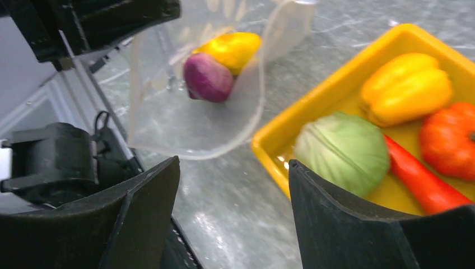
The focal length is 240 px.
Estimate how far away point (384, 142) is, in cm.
24.6
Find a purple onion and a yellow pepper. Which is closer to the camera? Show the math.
Purple onion: at (206, 75), depth: about 30.9 cm
Yellow pepper: at (406, 91), depth: about 26.2 cm
Comparison: 26.2 < 30.9
Closer: yellow pepper
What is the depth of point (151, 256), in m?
0.105
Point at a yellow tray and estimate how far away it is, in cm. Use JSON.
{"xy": [332, 97], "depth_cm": 31.5}
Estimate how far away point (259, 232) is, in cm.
31.2
